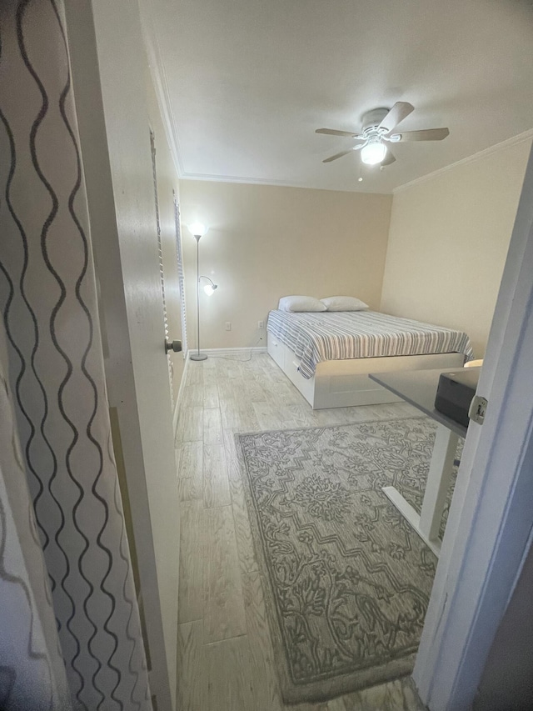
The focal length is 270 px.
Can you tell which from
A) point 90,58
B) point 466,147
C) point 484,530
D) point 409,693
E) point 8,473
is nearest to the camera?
point 8,473

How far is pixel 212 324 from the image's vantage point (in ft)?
13.2

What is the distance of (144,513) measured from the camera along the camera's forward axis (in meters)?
0.60

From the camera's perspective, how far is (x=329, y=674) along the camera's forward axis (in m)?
0.87

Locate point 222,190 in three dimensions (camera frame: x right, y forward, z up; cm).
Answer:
(-58, 364, 218)

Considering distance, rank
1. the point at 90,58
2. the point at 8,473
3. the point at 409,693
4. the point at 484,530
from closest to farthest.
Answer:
the point at 8,473, the point at 90,58, the point at 484,530, the point at 409,693

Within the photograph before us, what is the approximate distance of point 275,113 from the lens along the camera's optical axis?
7.06ft

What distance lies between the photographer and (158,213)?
4.71 feet

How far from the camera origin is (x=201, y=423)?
7.65ft

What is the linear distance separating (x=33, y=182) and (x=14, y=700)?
0.61 meters

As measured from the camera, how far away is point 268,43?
1.54m

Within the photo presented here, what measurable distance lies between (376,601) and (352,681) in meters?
0.27

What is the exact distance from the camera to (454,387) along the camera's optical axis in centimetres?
97

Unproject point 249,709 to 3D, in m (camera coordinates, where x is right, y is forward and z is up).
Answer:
(-0.05, 0.80, -1.03)

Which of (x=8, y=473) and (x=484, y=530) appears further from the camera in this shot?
(x=484, y=530)

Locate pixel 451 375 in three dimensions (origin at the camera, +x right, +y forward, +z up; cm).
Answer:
(68, 101, -7)

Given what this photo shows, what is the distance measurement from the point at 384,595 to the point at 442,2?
2633 millimetres

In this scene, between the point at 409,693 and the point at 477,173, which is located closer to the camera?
the point at 409,693

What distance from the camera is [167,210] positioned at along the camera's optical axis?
2.08 metres

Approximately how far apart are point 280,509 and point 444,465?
84 centimetres

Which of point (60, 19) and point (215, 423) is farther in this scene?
point (215, 423)

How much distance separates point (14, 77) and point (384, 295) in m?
4.64

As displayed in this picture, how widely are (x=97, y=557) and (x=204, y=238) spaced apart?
383cm
